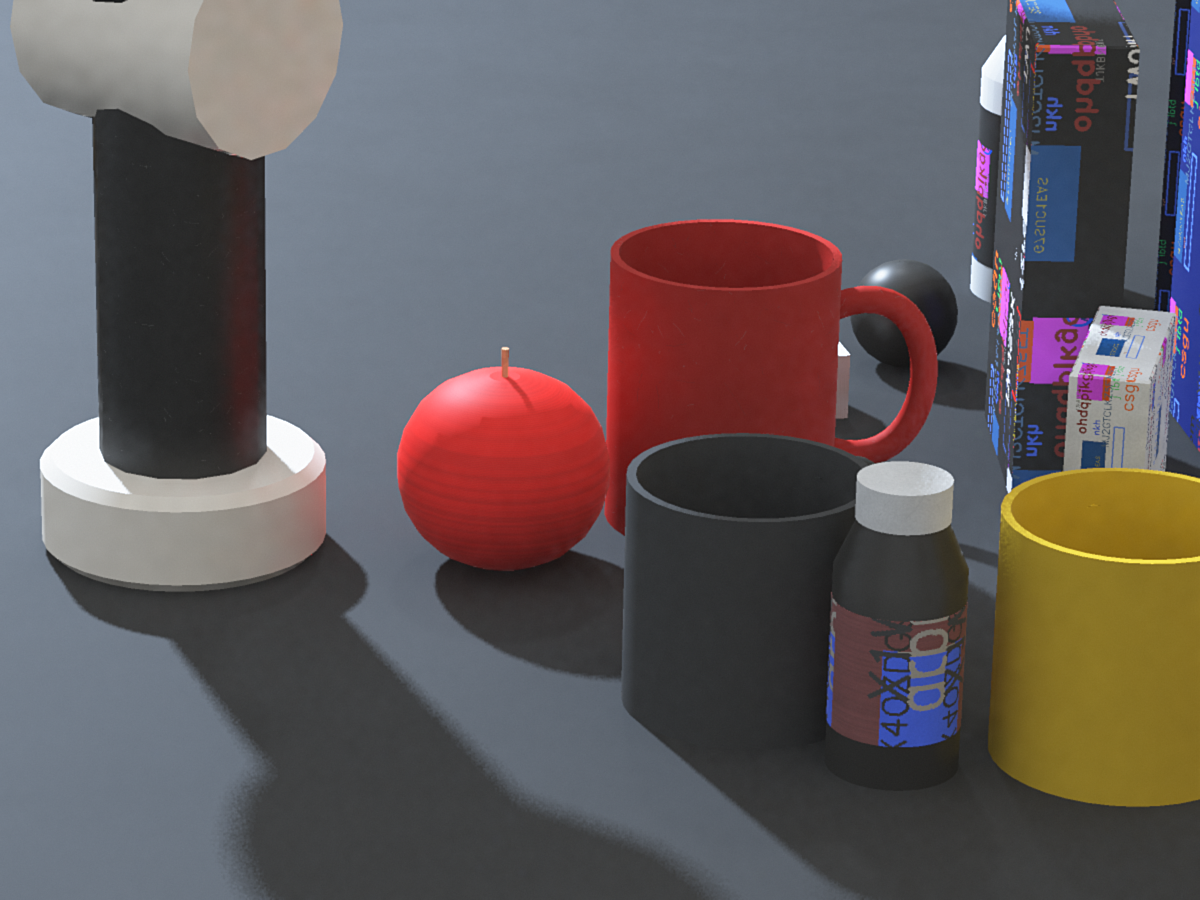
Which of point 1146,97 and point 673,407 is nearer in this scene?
point 673,407

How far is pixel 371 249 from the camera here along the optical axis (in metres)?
1.850

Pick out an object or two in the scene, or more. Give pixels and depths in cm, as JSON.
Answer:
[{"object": "ball", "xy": [920, 292], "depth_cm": 169.6}, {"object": "bottle", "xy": [897, 633], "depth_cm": 132.5}]

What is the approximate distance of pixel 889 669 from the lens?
1.329m

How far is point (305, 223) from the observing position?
1883 mm

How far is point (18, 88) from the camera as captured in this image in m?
2.076

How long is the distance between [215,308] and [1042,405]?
1.020 feet

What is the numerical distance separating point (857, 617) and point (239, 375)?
26.9 centimetres

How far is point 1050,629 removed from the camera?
1326 mm

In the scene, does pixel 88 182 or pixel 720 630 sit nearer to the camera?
pixel 720 630

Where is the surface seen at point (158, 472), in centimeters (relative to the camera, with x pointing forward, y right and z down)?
(148.7, -15.3, 0.8)

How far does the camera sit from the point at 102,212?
1469 millimetres

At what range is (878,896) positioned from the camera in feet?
4.178

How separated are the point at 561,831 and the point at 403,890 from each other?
2.48 inches

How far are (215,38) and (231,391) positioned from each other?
134 mm

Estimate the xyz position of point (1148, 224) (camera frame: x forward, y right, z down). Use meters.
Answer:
(1.907, 0.244, -0.100)

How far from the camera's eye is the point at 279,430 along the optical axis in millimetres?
1536

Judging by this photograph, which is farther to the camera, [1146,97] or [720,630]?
[1146,97]
